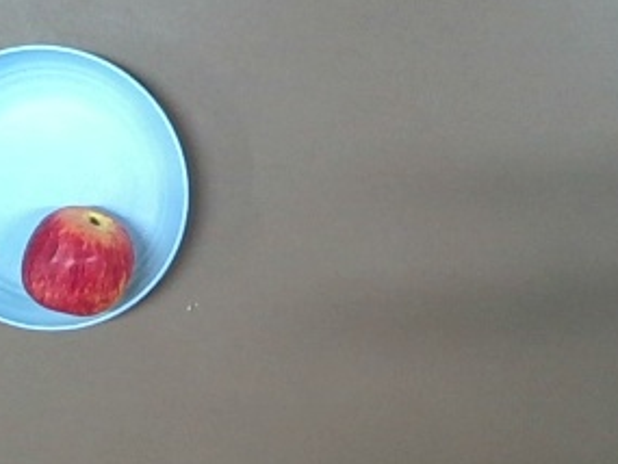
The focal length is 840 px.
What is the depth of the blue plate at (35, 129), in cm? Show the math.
Real size ≈ 19.7 cm
Edges: (46, 46), (46, 328)
Apparent size = 328 − 46 = 282 px
Depth = focal length × real size ÷ apparent size = 840 × 19.7 ÷ 282 = 58.7 cm
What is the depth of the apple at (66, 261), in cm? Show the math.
Real size ≈ 7.2 cm
Edges: (22, 261), (133, 261)
Apparent size = 133 − 22 = 111 px
Depth = focal length × real size ÷ apparent size = 840 × 7.2 ÷ 111 = 54.5 cm
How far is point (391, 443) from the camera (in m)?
0.637
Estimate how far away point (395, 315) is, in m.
0.619
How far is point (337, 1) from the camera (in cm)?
58.0
